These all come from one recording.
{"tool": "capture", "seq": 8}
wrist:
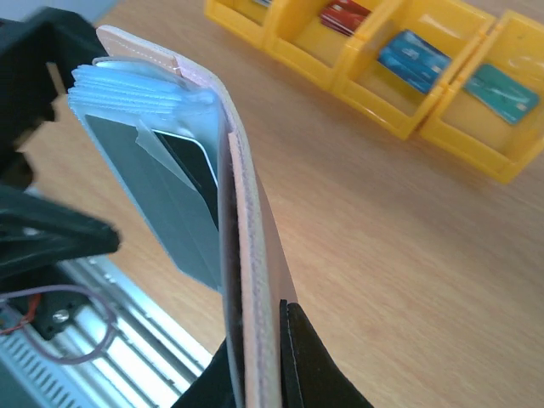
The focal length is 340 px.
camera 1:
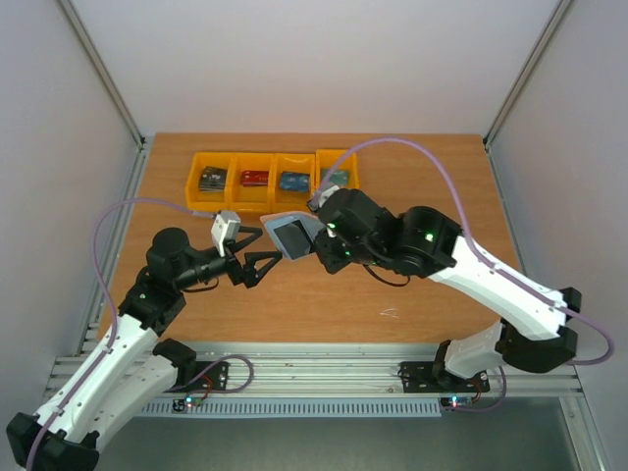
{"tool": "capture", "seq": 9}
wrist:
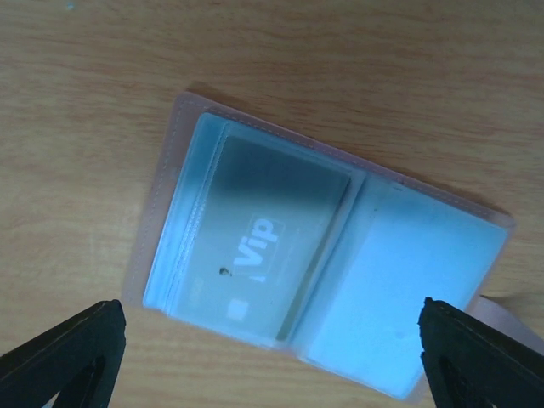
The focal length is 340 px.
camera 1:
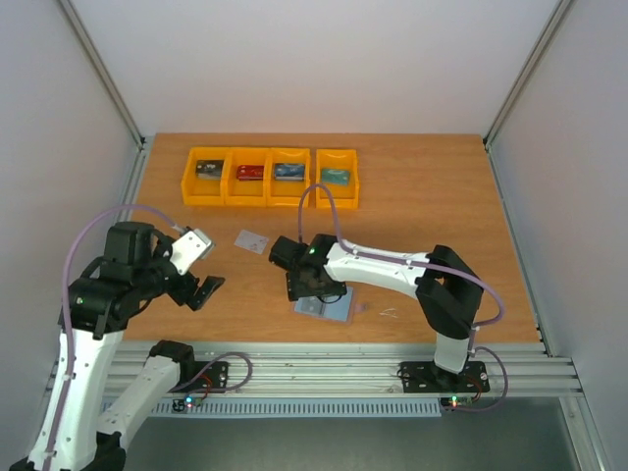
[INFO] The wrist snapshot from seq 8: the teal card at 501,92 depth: 457 mm
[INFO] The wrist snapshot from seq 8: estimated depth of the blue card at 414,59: 467 mm
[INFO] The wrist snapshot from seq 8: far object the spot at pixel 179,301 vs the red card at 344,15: The red card at 344,15
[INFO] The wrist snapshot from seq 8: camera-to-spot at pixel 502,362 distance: 368 mm
